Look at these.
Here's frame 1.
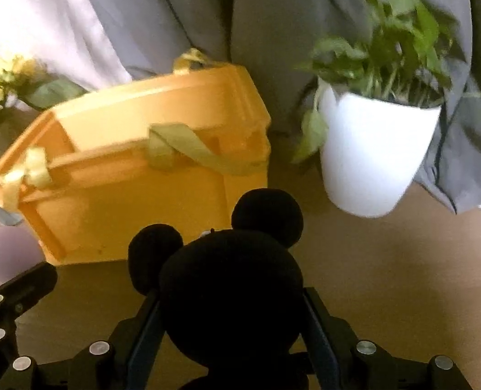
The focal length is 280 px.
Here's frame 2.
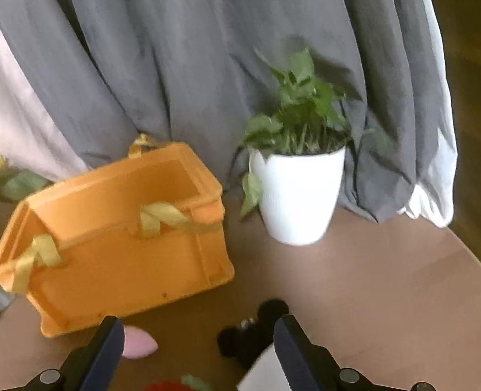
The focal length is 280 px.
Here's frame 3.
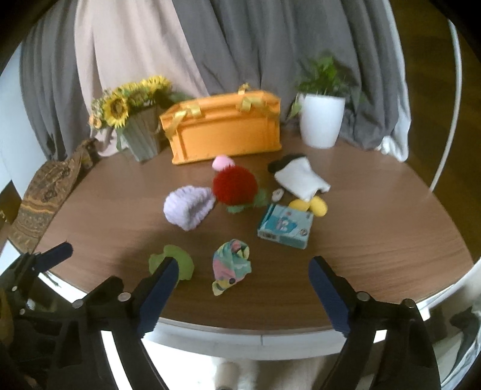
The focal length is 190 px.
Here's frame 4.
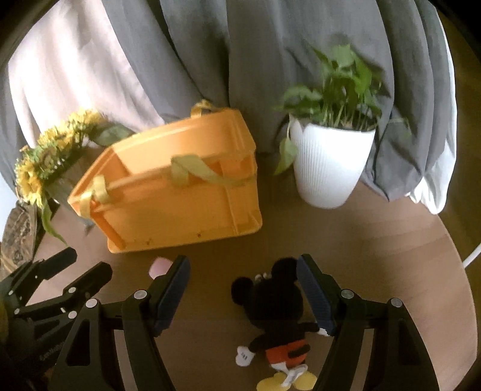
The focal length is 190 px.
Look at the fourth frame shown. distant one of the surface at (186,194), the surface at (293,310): The surface at (186,194).
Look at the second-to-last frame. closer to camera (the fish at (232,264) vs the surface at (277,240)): The fish at (232,264).
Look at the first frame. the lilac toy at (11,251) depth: 12.0 cm.
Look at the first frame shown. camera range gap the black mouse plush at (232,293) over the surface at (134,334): 2.1 cm.
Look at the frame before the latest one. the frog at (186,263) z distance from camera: 21.1 cm.
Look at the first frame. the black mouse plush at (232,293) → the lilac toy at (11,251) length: 13.1 cm.
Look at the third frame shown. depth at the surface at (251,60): 45.3 cm.
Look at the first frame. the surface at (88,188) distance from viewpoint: 22.5 cm.
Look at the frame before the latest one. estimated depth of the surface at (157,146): 53.6 cm.
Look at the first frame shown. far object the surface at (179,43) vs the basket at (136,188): The surface at (179,43).
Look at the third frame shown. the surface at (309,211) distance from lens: 28.8 cm.
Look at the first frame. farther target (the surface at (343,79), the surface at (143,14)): The surface at (143,14).
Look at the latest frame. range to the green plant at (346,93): 18.2 cm.
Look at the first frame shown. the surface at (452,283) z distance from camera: 23.4 cm.
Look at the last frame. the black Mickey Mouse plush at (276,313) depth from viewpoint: 16.5 cm.
